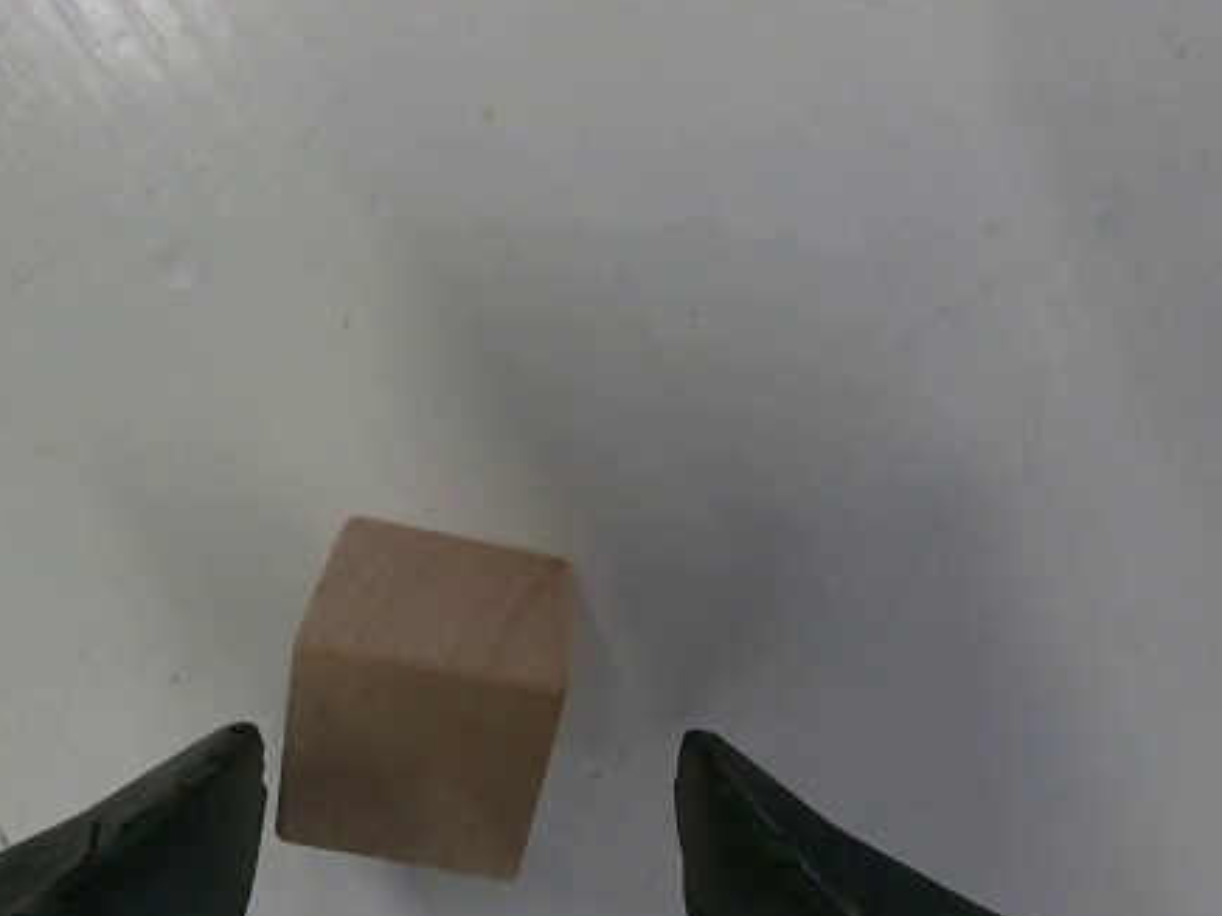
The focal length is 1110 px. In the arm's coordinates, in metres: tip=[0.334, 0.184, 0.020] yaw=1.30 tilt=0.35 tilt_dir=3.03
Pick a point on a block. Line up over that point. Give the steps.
Block: at (431, 670)
Where the gripper would land: (467, 752)
Offset right in the picture ≈ -0.002 m
Offset up in the picture ≈ 0.025 m
Picture right, in the arm's axes = (cos(yaw), sin(yaw)) = (cos(1.30), sin(1.30)) = (0.267, 0.964)
Picture up, in the arm's axes = (-sin(yaw), cos(yaw)) = (-0.964, 0.267)
Move = offset right * picture right + offset up * picture up = -0.002 * (0.267, 0.964) + 0.025 * (-0.964, 0.267) = (-0.025, 0.005) m
Goal = tip + move = (0.334, 0.184) + (-0.025, 0.005) = (0.309, 0.189) m
Distance to move = sqrt((-0.025)^2 + 0.005^2) = 0.025 m
Lined up already (within 0.02 m)? 0.025 >= 0.02, so no
